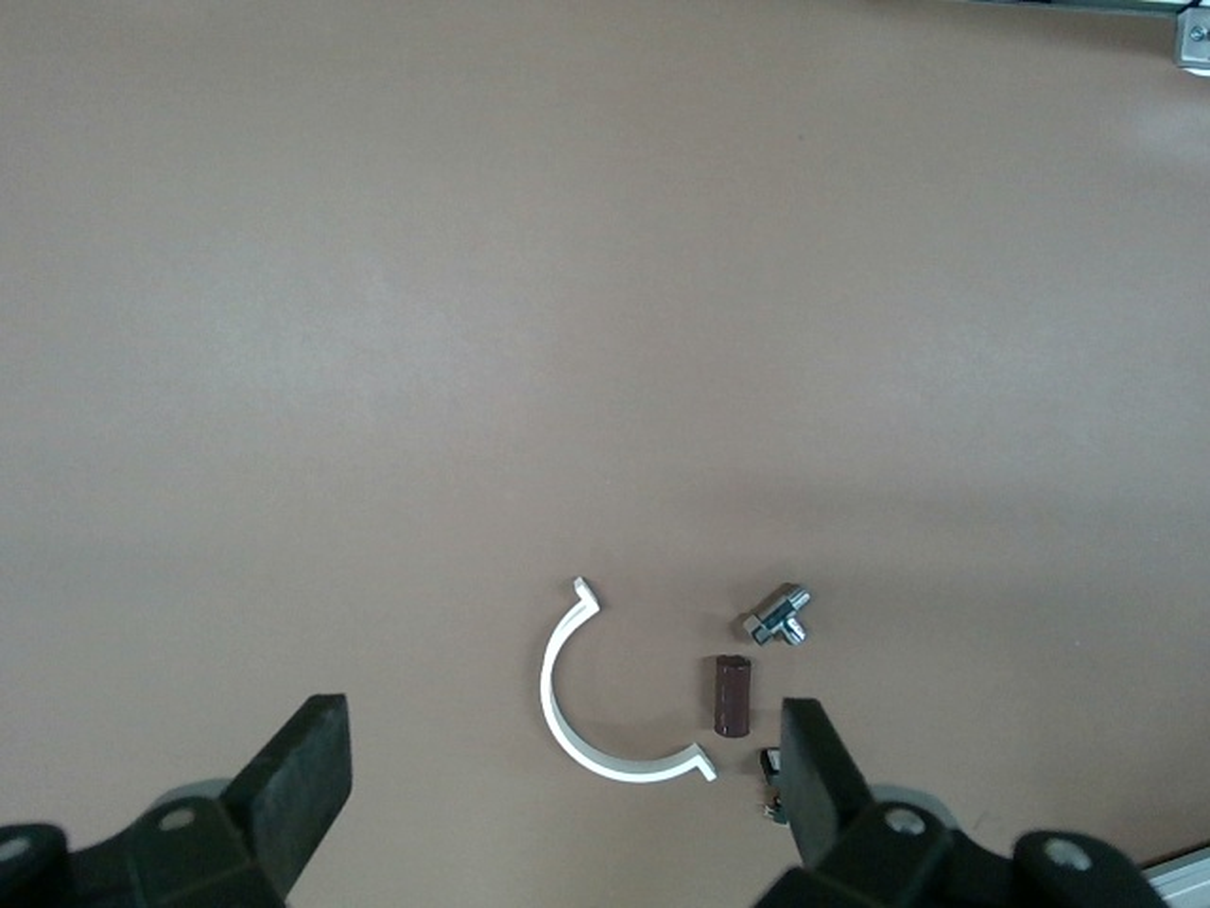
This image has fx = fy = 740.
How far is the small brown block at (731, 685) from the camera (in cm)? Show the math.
Actual size ≈ 6.6 cm
Edge pixels: (730, 736), (733, 655)
Size in the image = √((733 − 730)² + (736 − 655)²) = 81 px
Depth = focal length × actual size / size in the image = 740 × 6.6 / 81 = 60.3 cm
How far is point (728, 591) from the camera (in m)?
0.614
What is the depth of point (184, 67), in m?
0.569
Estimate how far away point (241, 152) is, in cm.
57.6
